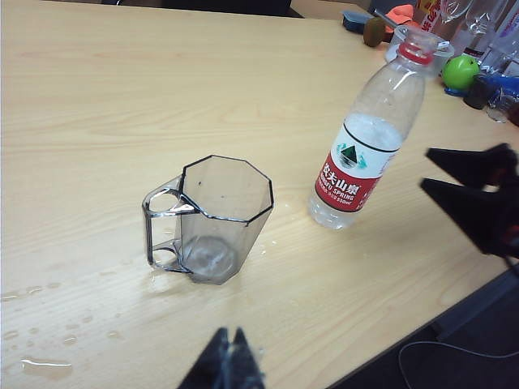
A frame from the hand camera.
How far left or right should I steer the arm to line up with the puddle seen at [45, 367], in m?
0.155 m left.
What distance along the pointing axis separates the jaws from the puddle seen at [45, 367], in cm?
11.0 cm.
